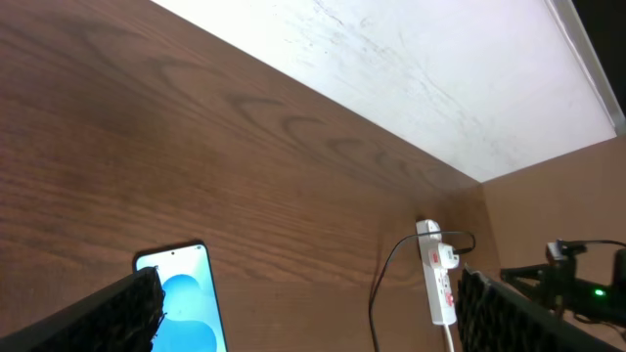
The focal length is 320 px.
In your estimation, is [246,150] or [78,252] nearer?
[78,252]

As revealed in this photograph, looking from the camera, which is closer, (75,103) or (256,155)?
(75,103)

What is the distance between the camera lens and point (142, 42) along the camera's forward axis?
39.6 cm

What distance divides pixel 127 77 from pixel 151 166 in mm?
111

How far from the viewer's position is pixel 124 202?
0.323 meters

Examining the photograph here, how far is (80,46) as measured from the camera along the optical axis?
0.345 metres

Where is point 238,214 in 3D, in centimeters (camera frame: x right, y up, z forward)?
(-9.9, -4.9, 40.7)

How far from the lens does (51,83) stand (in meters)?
0.314

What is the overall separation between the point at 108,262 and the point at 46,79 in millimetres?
192

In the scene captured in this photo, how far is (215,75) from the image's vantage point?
458mm

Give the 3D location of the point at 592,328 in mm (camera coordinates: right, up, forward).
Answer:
(659, -362, 751)

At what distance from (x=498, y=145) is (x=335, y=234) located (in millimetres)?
580

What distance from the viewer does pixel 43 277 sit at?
0.264 m

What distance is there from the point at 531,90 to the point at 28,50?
0.790 meters

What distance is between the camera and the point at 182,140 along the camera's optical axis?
39.0 centimetres

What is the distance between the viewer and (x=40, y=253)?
268 mm

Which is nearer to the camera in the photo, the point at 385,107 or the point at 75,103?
the point at 75,103

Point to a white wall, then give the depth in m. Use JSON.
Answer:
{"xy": [411, 67], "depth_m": 0.564}
